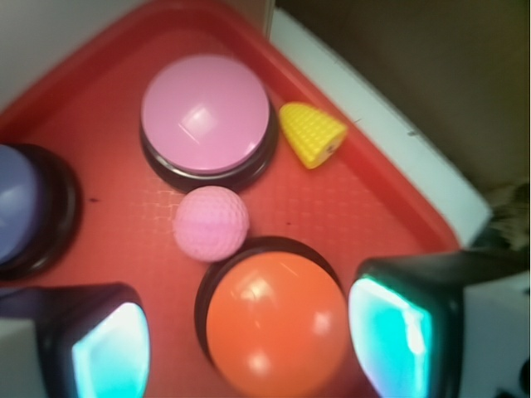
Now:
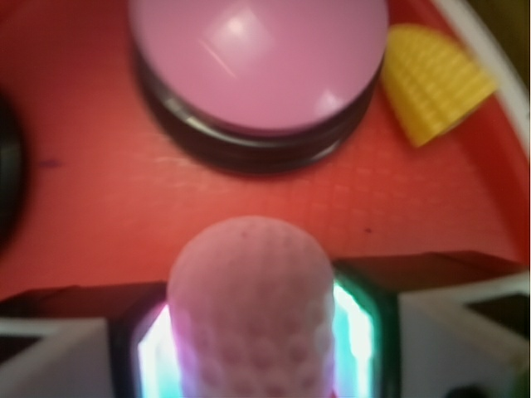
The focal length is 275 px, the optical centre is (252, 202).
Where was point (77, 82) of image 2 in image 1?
[107, 151]
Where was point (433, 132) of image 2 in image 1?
[313, 160]
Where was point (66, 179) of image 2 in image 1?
[104, 208]
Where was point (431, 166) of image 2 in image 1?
[326, 179]
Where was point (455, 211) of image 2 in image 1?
[347, 206]
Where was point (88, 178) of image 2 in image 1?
[116, 207]
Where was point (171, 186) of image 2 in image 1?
[165, 207]
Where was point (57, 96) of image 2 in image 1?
[95, 160]
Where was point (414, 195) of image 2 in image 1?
[316, 198]
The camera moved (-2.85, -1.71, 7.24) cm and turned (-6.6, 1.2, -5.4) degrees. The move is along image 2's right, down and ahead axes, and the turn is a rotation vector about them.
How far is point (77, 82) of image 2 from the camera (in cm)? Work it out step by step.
In image 1: (107, 151)
Lens distortion: too large to triangulate
Depth by eye ≈ 10.6 cm
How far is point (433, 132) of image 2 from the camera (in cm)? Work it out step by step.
In image 1: (313, 160)
Lens distortion: too large to triangulate
Depth by eye ≈ 9.7 cm
